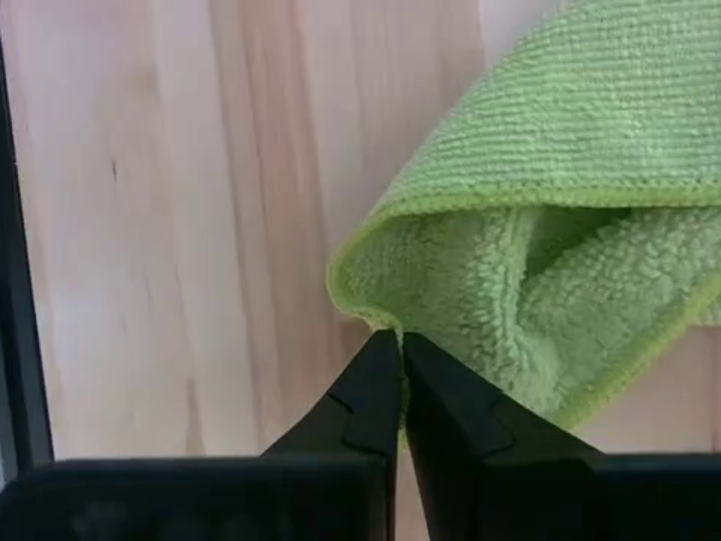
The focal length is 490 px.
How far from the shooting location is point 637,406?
11.8 cm

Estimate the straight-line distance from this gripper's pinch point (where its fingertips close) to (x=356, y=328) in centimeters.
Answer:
2.0

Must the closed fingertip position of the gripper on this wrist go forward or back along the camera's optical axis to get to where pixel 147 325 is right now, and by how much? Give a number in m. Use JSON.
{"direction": "forward", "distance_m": 0.028}

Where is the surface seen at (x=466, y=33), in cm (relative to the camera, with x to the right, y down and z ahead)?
(2.5, -5.5, 11.4)

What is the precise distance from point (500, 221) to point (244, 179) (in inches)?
2.60

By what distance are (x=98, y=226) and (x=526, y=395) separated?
0.123 m

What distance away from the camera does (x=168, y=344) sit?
0.136 metres

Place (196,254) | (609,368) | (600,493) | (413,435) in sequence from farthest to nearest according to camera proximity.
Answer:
(196,254)
(609,368)
(413,435)
(600,493)

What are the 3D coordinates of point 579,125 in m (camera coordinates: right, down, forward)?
(0.047, -0.031, 0.105)

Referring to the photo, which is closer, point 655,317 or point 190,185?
point 655,317

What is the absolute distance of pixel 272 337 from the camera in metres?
0.128

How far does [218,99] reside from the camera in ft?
0.425

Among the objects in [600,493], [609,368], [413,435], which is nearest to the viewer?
[600,493]

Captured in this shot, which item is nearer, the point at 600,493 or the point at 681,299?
the point at 600,493

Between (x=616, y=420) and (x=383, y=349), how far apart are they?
0.067 m

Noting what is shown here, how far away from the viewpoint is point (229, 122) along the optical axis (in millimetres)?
129

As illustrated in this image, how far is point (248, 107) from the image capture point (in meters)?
0.128

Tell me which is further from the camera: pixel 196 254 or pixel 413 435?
pixel 196 254

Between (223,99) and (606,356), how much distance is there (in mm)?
115

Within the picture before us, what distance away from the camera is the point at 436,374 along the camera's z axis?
0.271 ft

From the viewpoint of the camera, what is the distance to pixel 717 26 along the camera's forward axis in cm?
10.2

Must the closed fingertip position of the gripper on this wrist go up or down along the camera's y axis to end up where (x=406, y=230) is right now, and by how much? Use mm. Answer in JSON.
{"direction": "up", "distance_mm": 28}

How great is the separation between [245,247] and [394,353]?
0.186 feet

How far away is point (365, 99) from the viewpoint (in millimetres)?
120

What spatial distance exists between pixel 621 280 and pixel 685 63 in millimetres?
48

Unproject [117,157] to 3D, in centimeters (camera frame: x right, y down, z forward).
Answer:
(-6.8, -3.2, 13.7)

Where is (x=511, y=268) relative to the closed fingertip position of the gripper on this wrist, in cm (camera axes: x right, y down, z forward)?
(2.3, -1.9, 0.4)
